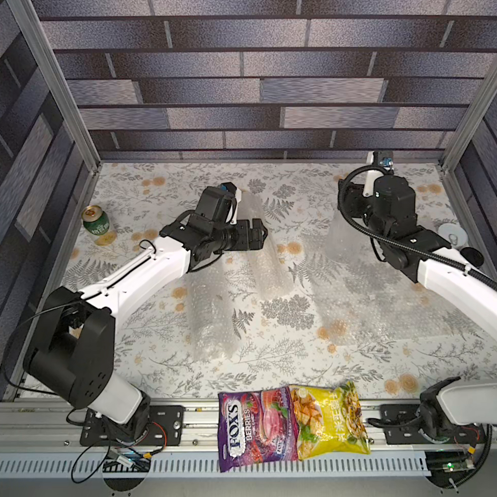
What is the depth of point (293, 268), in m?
0.988
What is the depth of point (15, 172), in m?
0.865
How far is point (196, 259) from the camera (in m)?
0.638
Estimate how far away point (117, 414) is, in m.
0.604
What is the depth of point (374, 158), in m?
0.722
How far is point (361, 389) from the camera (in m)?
0.802
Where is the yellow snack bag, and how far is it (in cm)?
(330, 420), 72.8 cm
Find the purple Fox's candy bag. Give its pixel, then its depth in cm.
(255, 427), 72.9 cm
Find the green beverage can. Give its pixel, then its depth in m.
(96, 221), 0.954 m
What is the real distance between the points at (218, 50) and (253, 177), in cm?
40.0
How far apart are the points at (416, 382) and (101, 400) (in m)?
0.646
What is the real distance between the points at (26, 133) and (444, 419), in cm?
107.9
